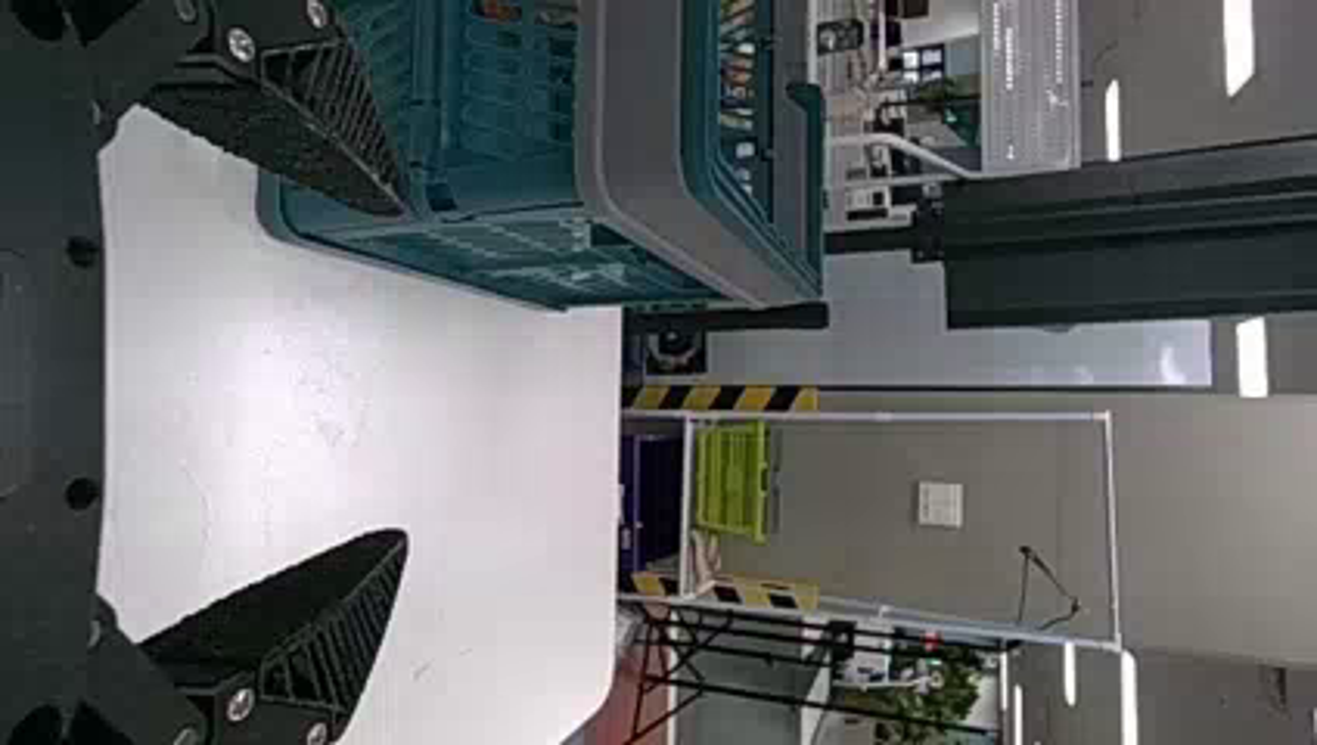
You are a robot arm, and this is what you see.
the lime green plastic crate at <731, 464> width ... 19.9cm
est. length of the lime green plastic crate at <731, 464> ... 30.2cm
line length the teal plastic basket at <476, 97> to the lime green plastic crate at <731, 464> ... 168.7cm
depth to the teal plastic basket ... 31.4cm
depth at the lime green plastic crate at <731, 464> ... 193.1cm
